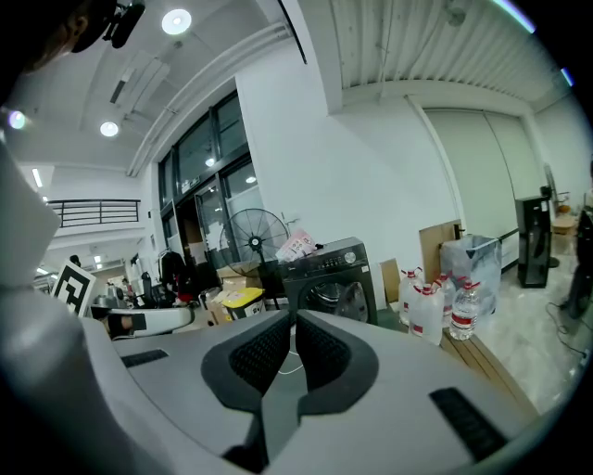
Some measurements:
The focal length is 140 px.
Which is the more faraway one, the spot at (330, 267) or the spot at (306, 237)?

The spot at (306, 237)

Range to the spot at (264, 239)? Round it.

157 cm

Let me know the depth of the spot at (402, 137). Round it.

117 cm

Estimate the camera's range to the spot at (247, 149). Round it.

199 cm

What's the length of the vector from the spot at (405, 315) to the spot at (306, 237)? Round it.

118 cm

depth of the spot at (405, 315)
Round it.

100 cm

